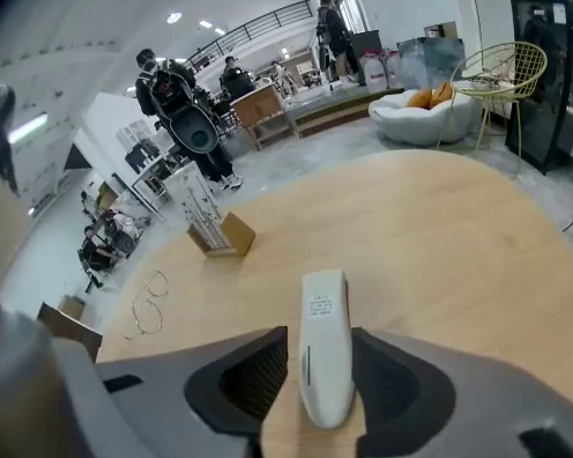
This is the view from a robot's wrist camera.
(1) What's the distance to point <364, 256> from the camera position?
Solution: About 0.174 m from the camera.
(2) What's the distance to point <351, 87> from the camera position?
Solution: About 2.351 m from the camera.
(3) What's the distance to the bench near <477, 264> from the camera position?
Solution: About 0.103 m from the camera.
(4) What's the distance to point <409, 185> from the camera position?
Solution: About 0.207 m from the camera.
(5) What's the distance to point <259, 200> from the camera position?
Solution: About 0.364 m from the camera.
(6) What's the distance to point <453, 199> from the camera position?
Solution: About 0.158 m from the camera.
